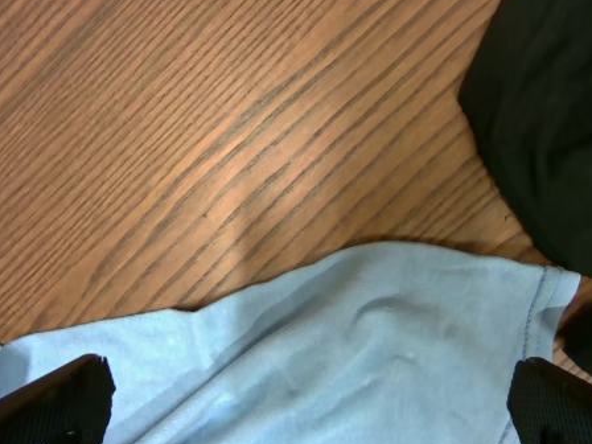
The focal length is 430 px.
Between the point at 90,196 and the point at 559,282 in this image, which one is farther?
the point at 90,196

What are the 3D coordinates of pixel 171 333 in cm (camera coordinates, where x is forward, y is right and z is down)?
(22.5, -6.5, 5.8)

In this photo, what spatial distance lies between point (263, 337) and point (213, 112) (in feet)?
0.378

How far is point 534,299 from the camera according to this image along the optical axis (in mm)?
206

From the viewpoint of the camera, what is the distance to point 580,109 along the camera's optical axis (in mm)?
188

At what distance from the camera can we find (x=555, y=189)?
184 millimetres

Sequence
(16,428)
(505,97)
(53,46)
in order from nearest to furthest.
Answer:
(16,428)
(505,97)
(53,46)

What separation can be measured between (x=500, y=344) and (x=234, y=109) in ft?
0.580

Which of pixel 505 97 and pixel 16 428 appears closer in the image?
pixel 16 428

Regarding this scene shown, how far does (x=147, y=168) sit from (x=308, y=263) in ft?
0.307

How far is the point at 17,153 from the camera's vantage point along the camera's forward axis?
0.221 meters

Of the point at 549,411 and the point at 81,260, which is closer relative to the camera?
the point at 549,411

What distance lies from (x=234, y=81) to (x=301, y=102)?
0.112 feet

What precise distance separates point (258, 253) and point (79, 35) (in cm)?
13.8

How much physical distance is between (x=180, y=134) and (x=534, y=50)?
0.171 metres

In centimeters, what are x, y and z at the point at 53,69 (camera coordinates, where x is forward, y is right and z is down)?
(21.5, -12.0, -7.5)

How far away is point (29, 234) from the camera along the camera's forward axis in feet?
0.742

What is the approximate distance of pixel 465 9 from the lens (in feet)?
0.641

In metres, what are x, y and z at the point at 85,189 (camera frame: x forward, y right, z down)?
(0.221, -0.107, -0.016)

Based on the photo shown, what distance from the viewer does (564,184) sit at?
18.2 cm

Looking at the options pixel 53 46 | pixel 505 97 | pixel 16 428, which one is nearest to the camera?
pixel 16 428

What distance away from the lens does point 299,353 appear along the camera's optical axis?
21.7cm

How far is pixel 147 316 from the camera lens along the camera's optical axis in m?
0.226
